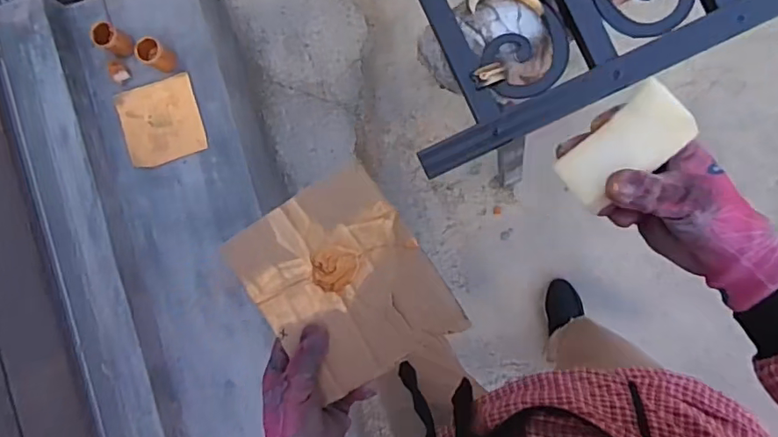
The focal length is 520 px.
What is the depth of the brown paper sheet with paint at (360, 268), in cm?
41.1
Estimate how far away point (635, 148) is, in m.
0.332
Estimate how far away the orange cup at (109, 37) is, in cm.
112.5
